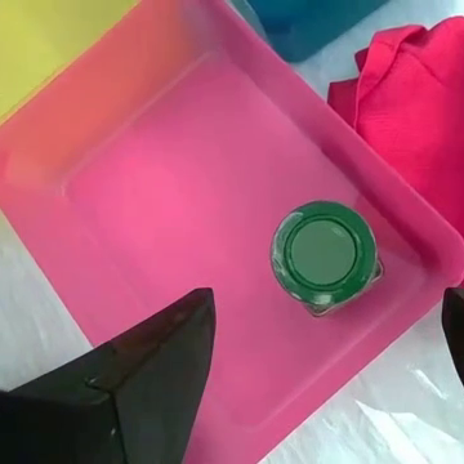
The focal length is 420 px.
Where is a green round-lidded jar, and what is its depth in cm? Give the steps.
Pixel: (324, 255)
Edges: (297, 207), (350, 299)
Size in the image = √((350 - 297)² + (299 - 207)²) = 106 px
True size ≈ 4.3 cm
Distance from the camera = focal length · true size / size in the image = 420 · 4.3 / 106 = 17.0 cm
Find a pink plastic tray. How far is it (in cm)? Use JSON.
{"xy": [43, 168], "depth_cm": 30.7}
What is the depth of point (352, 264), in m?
0.173
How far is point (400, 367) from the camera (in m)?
0.267
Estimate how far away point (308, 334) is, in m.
0.278
